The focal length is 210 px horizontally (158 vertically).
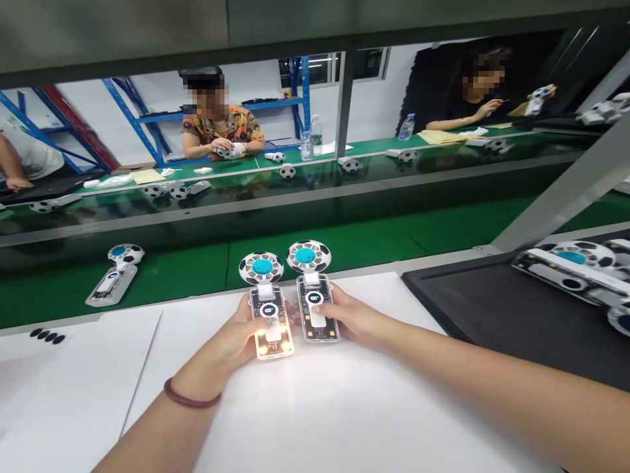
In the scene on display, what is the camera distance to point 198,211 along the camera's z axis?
62.1 centimetres

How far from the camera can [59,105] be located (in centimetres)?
193.0

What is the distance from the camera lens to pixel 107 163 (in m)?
2.573

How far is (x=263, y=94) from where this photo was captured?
7.898 ft

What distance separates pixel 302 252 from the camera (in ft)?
0.941

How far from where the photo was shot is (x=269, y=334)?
0.250 m

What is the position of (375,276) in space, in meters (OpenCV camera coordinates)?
(0.102, 0.093, 0.382)

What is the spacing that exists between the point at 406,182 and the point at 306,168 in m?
0.557

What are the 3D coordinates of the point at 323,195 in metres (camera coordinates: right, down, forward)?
(0.025, -0.196, 0.760)

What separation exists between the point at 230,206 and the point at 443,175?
0.763 meters

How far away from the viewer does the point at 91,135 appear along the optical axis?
2.267 meters

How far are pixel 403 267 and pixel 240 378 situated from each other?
336 millimetres

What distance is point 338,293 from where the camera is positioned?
0.293 metres

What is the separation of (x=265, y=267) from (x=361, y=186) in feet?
2.072

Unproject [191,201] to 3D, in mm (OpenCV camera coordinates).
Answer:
(-479, -180, 736)

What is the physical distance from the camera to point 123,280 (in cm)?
35.6

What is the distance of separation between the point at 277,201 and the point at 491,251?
0.578m
